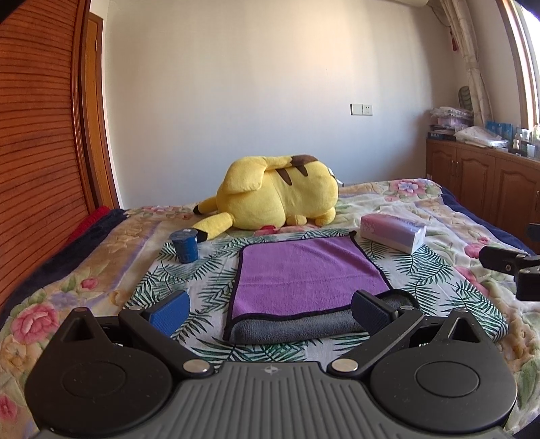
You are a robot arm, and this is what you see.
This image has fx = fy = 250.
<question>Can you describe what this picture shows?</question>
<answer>A two-fingered black gripper reaches over a bed with floral covers, where a purple cloth, a yellow plush toy, a small blue container and a pink and white pack are laid out.</answer>
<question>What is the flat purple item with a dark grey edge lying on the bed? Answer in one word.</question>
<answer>Towel</answer>
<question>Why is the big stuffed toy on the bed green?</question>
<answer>The big stuffed toy is actually yellow, with some brown markings.</answer>
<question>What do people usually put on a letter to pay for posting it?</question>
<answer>A postage stamp</answer>
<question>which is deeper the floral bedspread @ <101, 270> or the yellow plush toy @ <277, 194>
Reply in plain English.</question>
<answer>Ranking the floral bedspread @ <101, 270> and the yellow plush toy @ <277, 194> by depth, the farther comes out as the yellow plush toy.</answer>
